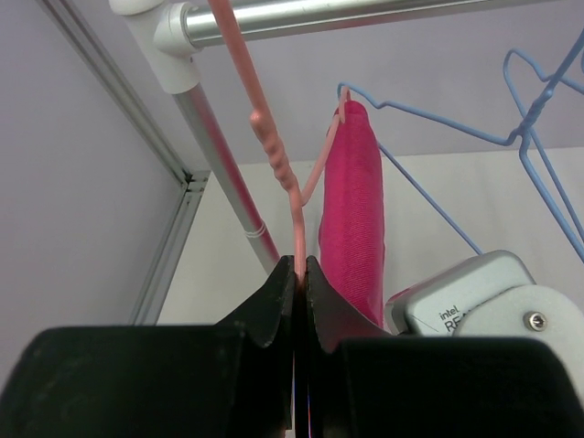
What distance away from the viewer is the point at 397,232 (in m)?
0.611

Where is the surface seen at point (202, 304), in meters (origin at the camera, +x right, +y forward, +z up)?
(-0.155, 0.622, -0.149)

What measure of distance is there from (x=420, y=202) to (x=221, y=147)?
0.464m

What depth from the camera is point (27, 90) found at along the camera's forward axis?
502 mm

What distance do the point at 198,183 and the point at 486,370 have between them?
2.743 feet

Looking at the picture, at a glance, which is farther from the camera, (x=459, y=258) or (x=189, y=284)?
(x=189, y=284)

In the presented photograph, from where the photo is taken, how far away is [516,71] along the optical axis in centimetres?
52.9

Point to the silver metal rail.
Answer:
[365,11]

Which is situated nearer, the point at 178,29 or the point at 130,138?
the point at 178,29

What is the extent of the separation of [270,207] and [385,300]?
28.9 centimetres

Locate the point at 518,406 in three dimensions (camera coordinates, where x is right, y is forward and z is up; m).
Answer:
(0.019, 0.029, -0.015)

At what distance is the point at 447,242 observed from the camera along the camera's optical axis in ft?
1.896

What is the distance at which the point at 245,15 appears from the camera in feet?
0.576

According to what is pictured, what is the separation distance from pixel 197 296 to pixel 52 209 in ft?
0.865

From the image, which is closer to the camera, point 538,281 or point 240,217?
point 240,217

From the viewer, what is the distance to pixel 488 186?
2.032ft

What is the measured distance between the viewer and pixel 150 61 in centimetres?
20.3

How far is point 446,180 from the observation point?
0.648 meters

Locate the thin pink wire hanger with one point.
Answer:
[274, 158]
